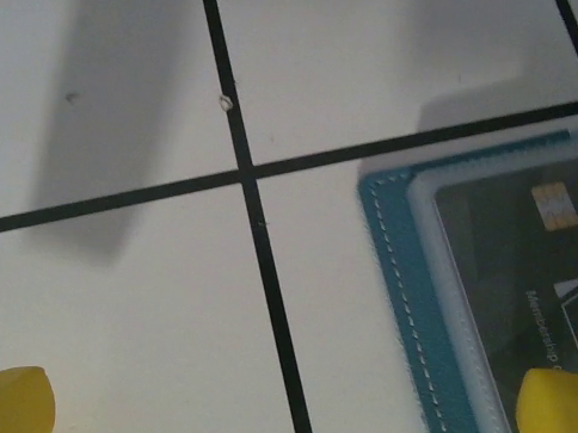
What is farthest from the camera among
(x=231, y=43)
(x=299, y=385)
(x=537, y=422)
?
(x=231, y=43)

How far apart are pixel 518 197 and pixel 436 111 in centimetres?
3.2

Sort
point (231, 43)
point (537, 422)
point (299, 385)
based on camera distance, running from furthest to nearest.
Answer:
point (231, 43) → point (299, 385) → point (537, 422)

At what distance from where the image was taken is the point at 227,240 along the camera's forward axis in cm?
11.7

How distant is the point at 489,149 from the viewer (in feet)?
0.413

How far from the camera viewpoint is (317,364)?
111mm

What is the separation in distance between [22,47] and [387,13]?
0.102m

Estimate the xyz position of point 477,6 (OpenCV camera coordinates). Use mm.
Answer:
(54, -60, 137)

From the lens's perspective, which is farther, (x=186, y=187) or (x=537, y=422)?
(x=186, y=187)

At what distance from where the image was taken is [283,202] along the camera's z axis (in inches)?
4.74

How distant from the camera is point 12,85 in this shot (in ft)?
0.410

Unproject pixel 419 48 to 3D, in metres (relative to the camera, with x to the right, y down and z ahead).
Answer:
(0.036, -0.047, 0.133)

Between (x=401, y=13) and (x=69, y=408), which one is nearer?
(x=69, y=408)

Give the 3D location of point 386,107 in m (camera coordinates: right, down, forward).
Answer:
(0.026, -0.029, 0.128)

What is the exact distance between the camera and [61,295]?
0.369 ft

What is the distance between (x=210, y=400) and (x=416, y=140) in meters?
0.083

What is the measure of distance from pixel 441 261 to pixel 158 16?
101mm

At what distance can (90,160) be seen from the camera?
121 mm

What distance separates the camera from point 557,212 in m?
0.113

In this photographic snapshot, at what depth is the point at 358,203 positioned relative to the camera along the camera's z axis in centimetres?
12.1

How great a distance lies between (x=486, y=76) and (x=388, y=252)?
0.193 feet

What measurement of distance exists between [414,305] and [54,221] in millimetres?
91

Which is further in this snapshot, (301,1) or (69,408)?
(301,1)
